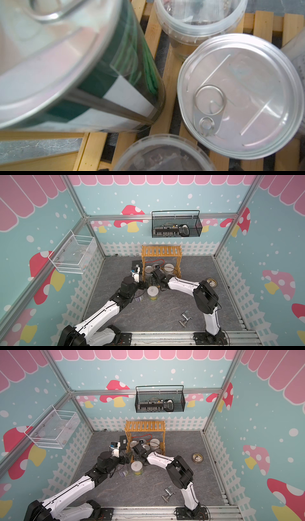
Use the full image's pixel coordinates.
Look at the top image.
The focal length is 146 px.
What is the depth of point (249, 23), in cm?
17.4
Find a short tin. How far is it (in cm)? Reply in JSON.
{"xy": [240, 95], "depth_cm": 9.7}
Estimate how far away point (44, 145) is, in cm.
18.5
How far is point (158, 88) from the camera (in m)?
0.116
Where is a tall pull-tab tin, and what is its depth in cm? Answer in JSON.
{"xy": [31, 50], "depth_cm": 4.8}
